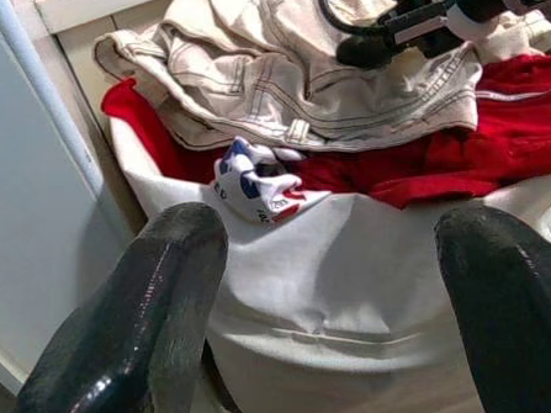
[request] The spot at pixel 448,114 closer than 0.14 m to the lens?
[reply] No.
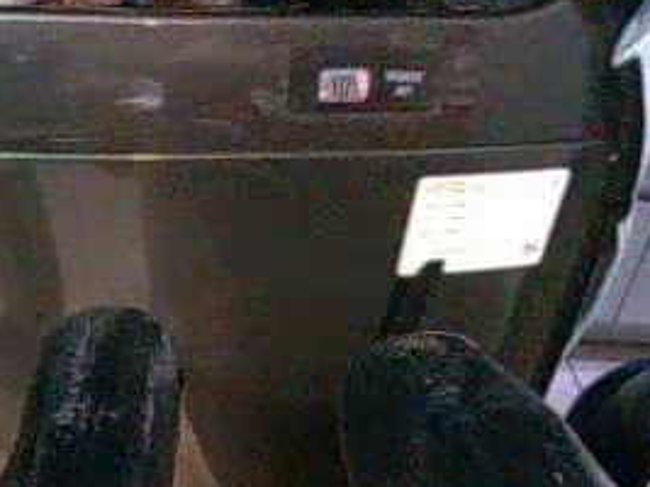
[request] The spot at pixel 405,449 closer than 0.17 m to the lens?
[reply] Yes.
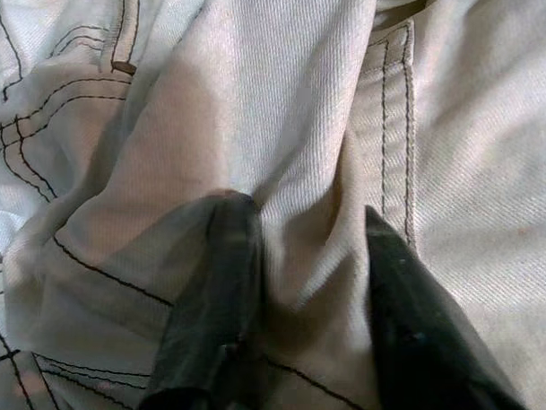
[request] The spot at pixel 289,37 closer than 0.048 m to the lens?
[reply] No.
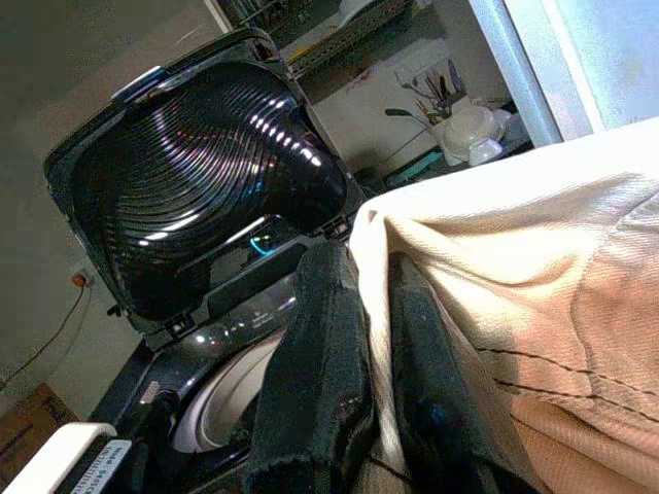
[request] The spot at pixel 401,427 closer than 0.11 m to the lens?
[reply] Yes.
